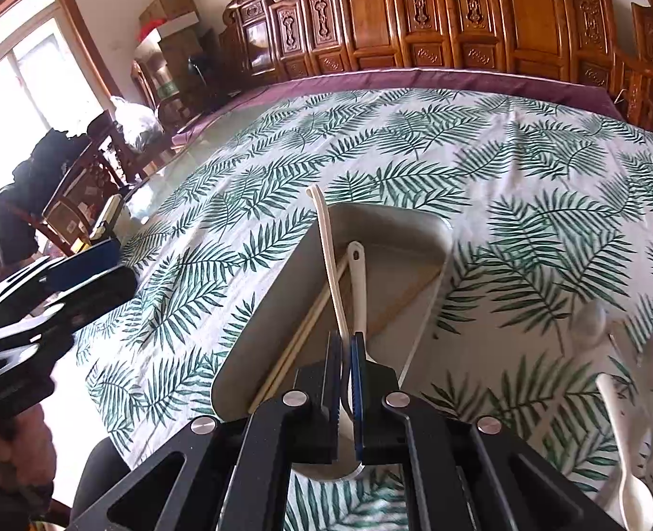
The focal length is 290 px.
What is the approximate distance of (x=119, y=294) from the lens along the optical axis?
0.401 feet

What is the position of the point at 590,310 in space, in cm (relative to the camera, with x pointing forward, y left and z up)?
(17.2, -22.4, -3.8)

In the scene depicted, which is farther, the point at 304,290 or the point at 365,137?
the point at 365,137

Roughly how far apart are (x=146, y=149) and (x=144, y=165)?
0.119 metres

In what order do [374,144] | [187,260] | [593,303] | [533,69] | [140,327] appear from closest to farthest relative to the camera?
[593,303], [140,327], [187,260], [374,144], [533,69]

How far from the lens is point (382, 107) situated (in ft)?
1.663

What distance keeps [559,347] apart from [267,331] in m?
0.236

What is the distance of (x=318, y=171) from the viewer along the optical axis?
41.5 centimetres

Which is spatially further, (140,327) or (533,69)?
(533,69)

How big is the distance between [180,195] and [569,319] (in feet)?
2.132

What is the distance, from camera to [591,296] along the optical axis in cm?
17.8

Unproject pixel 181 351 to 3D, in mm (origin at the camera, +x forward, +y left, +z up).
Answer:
(286, 161, -94)

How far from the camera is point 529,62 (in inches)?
27.42

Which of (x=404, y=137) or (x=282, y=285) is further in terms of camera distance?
(x=404, y=137)

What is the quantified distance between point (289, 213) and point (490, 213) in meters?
0.241

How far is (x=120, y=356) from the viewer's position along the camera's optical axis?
31.3cm

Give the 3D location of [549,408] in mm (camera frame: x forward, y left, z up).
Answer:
(146, -158, -103)

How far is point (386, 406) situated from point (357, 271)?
0.625 feet

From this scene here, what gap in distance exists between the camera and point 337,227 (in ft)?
0.899

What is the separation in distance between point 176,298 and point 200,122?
1.348 m

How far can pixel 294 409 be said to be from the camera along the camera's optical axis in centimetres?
7.5

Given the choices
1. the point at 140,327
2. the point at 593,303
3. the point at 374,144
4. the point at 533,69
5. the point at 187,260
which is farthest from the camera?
the point at 533,69

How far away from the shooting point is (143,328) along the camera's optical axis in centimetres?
32.7
